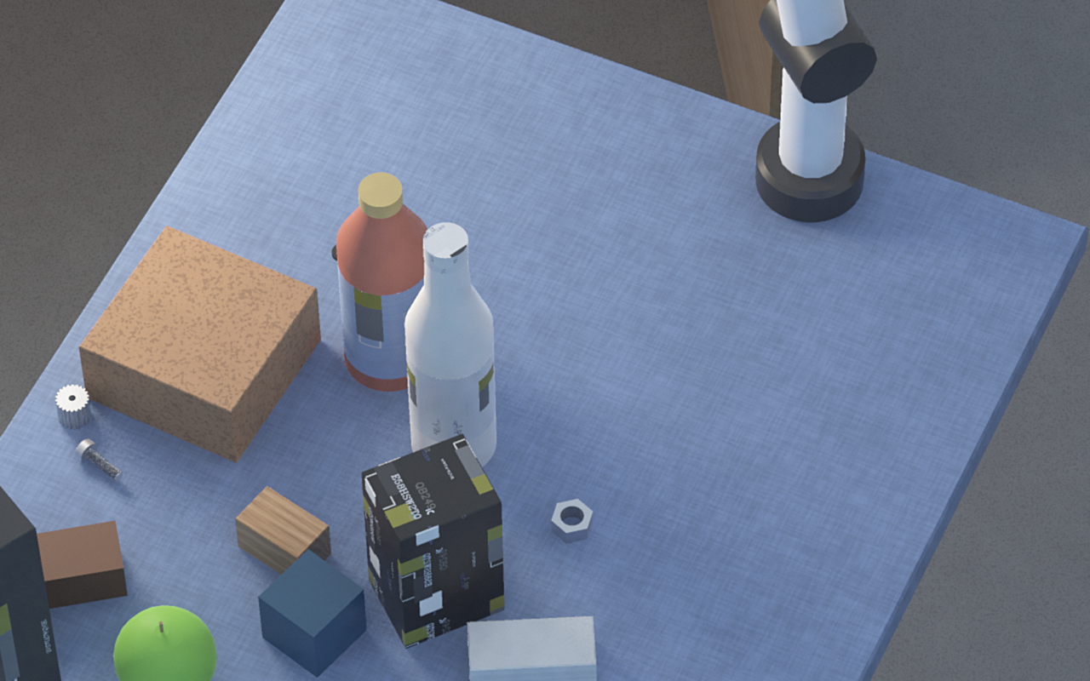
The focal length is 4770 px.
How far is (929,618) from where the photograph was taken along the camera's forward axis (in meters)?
4.253

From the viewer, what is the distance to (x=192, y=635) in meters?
3.184

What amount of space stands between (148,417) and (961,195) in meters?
0.617

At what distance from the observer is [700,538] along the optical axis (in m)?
3.298

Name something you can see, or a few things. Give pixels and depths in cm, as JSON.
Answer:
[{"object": "box", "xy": [433, 540], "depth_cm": 315.8}, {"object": "block", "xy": [82, 564], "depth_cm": 324.8}]

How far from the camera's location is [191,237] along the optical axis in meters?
3.380

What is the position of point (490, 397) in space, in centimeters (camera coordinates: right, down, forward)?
(-3.7, 3.9, 328.5)

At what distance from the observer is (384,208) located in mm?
3235

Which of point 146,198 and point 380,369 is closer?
point 380,369

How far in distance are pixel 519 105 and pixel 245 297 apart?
0.987ft

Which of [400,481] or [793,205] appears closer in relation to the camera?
[400,481]

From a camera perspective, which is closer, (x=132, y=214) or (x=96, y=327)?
(x=96, y=327)

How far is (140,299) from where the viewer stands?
334.8cm

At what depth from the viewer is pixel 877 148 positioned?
4574 mm

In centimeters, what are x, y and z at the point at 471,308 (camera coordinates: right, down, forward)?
(-5.0, -2.1, 320.7)

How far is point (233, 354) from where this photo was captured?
3.318 metres

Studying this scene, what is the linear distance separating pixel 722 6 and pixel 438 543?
4.891 feet

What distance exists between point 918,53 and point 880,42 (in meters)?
0.039
